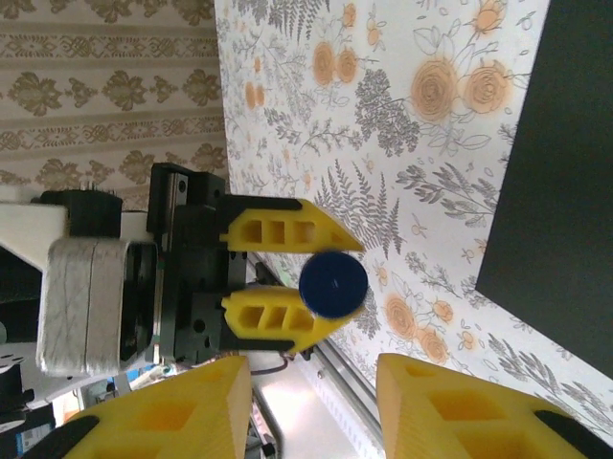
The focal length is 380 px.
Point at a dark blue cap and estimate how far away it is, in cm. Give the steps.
Location: (332, 286)
Endpoints: (299, 285), (367, 285)
Size in pixels = 367 - 299 = 68 px
True size ≈ 2.4 cm
Depth = focal length * true size / size in pixels = 380 * 2.4 / 68 = 13.4 cm
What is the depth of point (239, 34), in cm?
53.8
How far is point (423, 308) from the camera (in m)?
0.31
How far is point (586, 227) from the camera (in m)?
0.18
